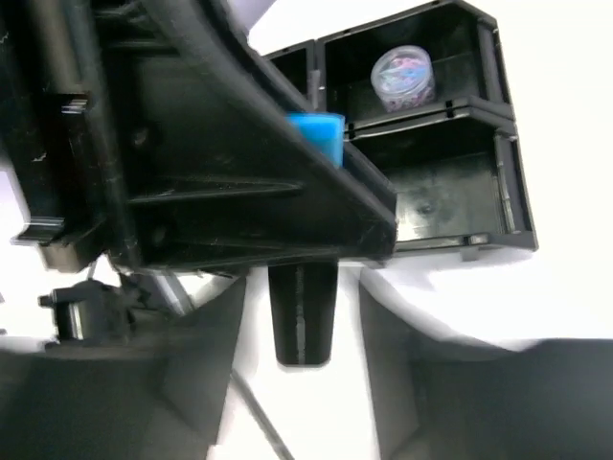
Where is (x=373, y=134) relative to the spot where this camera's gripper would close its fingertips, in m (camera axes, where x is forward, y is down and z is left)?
(0.198, -0.104, -0.059)

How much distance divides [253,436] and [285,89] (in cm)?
39.0

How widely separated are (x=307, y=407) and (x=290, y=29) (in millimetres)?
486

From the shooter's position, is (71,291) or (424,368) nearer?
(424,368)

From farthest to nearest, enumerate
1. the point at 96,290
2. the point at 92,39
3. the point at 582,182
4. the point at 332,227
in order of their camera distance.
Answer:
1. the point at 96,290
2. the point at 582,182
3. the point at 332,227
4. the point at 92,39

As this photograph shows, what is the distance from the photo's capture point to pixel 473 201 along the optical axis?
37.0 centimetres

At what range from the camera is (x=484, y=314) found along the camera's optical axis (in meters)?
0.343

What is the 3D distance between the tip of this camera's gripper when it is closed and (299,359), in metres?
0.034

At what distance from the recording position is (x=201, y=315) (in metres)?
0.112

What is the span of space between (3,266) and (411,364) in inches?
31.27

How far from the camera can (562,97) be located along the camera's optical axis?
1.188 feet

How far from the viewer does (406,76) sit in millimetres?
380

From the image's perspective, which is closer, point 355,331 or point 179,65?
point 179,65

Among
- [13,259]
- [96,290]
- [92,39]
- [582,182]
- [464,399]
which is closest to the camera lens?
[464,399]

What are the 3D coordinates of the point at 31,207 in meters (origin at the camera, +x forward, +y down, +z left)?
(0.096, -0.005, 0.073)

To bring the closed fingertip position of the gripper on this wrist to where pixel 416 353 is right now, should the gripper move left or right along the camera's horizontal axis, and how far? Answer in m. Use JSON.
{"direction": "right", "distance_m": 0.028}

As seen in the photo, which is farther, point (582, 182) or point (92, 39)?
point (582, 182)

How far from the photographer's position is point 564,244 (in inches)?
13.04

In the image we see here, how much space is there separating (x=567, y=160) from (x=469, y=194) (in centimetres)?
9.0

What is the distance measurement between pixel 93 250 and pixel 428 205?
0.337 m

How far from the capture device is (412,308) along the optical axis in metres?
0.098

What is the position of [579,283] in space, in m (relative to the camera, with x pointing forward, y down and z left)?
(0.319, 0.048, -0.228)

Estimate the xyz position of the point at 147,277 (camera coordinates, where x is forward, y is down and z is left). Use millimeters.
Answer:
(498, 67, 222)

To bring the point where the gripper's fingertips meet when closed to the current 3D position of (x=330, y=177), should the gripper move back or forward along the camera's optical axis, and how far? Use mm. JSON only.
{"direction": "back", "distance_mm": 40}

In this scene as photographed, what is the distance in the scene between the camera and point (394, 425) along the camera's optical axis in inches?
3.99

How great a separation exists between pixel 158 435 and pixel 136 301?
0.453 metres

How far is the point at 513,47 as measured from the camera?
0.394 meters
